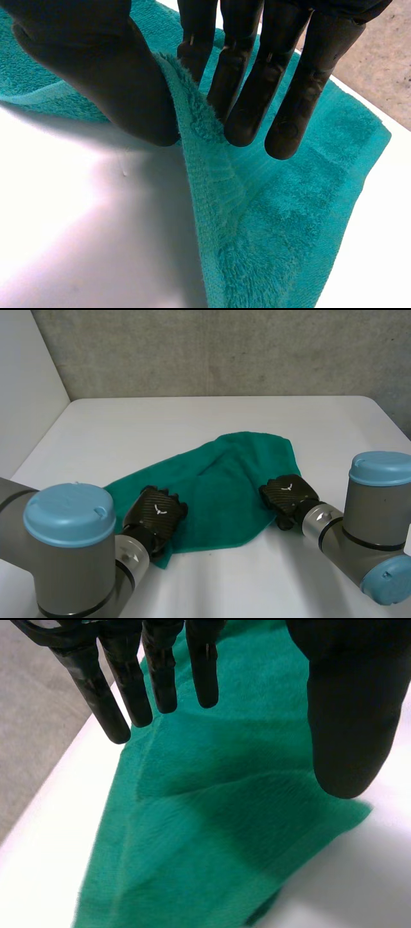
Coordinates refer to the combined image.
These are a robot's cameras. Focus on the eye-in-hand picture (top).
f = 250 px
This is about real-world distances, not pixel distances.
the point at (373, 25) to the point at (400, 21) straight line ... 45 mm.
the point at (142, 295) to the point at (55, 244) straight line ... 44 mm.
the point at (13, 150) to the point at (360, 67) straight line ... 664 mm.
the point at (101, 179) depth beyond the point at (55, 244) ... 26 mm.
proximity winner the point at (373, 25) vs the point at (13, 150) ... The point at (13, 150).
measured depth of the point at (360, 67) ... 571 mm.
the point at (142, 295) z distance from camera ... 110 mm.
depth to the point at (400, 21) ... 508 mm.
